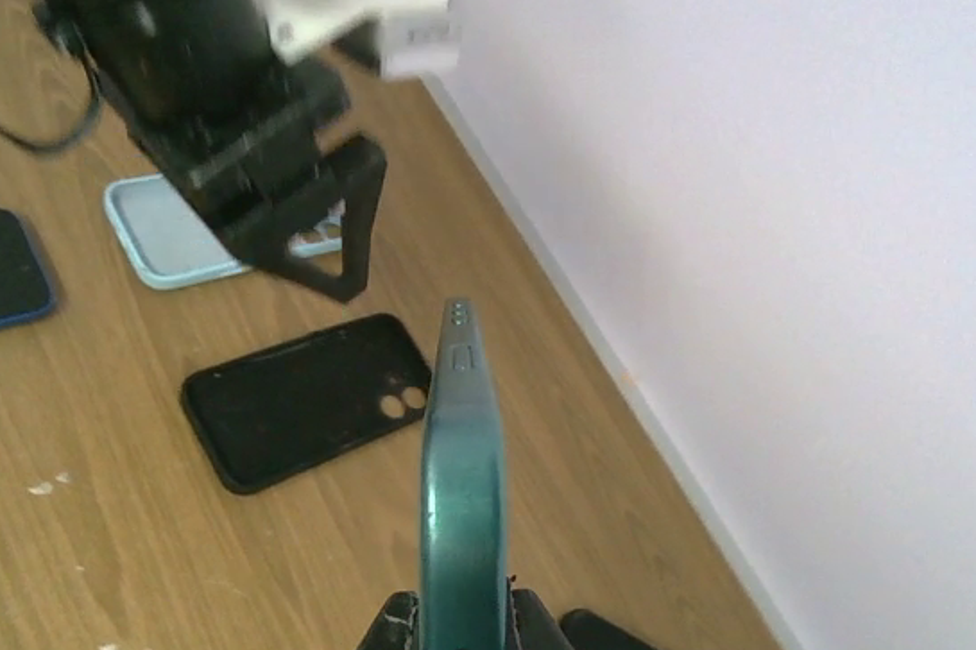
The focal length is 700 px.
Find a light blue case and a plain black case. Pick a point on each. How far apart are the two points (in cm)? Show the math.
Light blue case: pixel (172, 251), depth: about 41.7 cm
Plain black case: pixel (274, 412), depth: about 40.3 cm
Offset in the image plane: about 11.6 cm
Depth offset = 41.7 - 40.3 = 1.4 cm
Straight-line distance = sqrt(offset in the image plane^2 + depth offset^2) = sqrt(11.6^2 + 1.4^2) = 11.7 cm
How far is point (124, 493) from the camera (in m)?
0.35
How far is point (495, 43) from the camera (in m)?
0.56
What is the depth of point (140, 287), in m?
0.41
